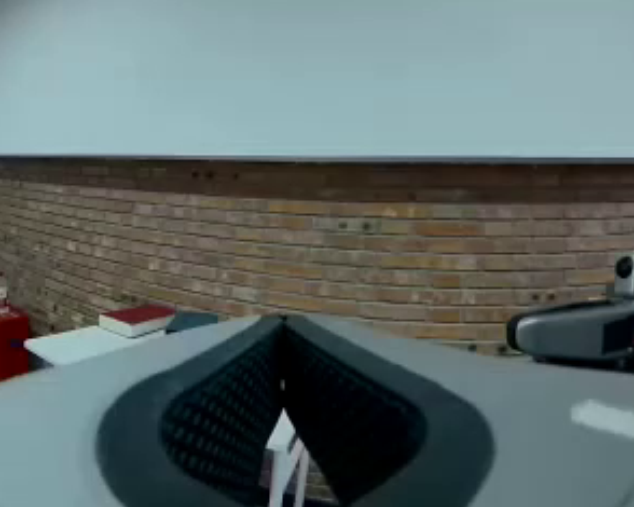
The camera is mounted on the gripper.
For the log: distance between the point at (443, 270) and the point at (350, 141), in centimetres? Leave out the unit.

55.1

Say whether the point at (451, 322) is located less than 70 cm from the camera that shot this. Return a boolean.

False

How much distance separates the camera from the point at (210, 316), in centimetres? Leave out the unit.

124.1

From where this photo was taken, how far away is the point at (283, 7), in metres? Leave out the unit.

1.059

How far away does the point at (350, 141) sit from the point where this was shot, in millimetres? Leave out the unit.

1042

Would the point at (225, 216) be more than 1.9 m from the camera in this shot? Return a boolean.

False

